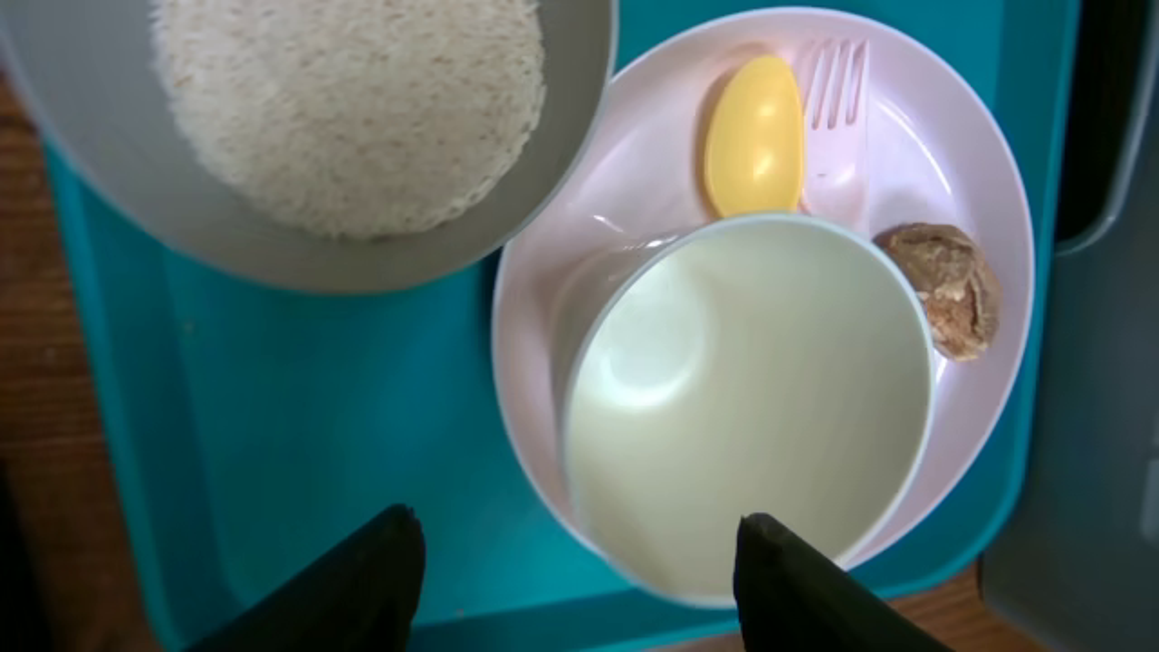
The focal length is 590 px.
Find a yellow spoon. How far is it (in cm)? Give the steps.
Position in the image: (754, 145)
Edges: (707, 136), (803, 136)
Apparent span = 803 - 707 = 96 px
Actual span ~ 3.1 cm
Depth = focal length * actual span / apparent span = 590 * 3.1 / 96 = 19.1 cm
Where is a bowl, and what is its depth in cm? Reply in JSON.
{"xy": [78, 46], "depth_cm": 12.3}
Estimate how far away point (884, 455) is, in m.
0.12
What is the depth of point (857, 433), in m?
0.13
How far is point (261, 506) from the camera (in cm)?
18.1
